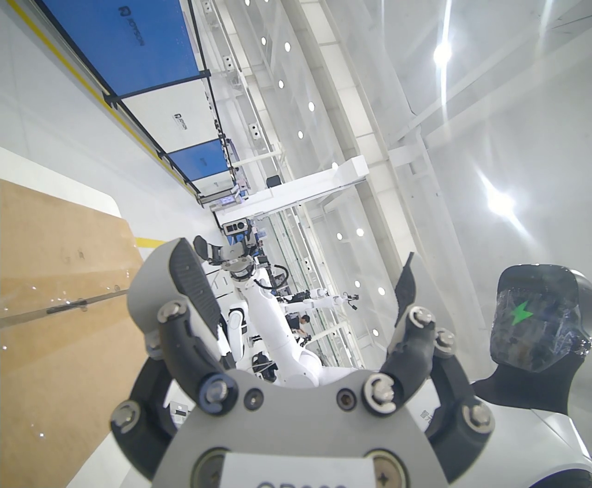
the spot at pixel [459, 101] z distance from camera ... 3.35 metres.
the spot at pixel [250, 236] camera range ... 0.50 metres.
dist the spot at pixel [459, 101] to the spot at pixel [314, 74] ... 3.44 metres.
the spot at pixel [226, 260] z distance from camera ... 0.51 metres.
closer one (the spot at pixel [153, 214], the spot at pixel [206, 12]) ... The spot at pixel [153, 214].
